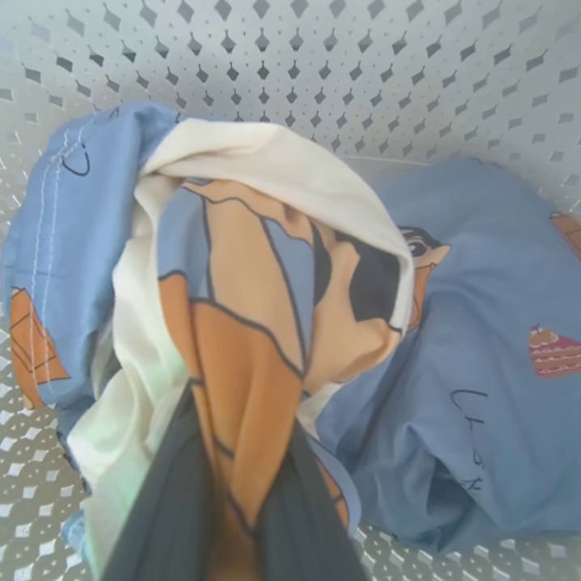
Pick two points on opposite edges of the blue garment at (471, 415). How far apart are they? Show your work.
Physical span ≈ 14.1 cm
Endpoints: (437, 550), (529, 187)
Span in the image = √((529 − 437)² + (550 − 187)²) = 374 px
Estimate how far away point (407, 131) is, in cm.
16.1
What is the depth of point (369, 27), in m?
0.119
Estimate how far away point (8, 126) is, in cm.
14.7
